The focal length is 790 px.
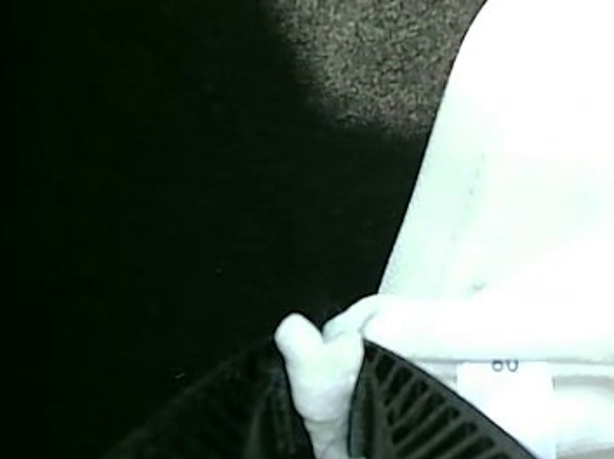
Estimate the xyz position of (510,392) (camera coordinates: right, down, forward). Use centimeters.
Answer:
(3.4, 2.7, 12.9)

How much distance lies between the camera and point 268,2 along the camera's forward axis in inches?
6.08

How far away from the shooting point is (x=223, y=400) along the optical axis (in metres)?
0.112

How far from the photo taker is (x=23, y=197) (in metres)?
0.172

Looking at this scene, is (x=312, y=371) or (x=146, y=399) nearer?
(x=312, y=371)

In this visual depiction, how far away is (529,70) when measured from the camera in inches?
5.18

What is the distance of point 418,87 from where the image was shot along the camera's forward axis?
15.3cm

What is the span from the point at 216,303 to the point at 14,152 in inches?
2.03

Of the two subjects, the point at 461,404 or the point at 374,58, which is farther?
the point at 374,58

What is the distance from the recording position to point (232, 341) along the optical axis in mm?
170

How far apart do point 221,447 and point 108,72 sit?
0.090 meters

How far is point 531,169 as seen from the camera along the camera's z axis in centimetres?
13.2

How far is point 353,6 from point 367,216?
0.041 metres

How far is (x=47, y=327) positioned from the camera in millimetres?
177

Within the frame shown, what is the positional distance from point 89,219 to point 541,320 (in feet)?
0.313

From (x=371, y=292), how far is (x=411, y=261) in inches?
0.87

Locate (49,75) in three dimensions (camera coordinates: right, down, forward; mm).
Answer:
(-52, -31, 166)

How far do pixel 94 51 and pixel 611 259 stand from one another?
10.7cm

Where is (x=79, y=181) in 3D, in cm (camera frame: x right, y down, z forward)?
(-4.7, -1.0, 16.9)

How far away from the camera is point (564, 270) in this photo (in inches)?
5.14
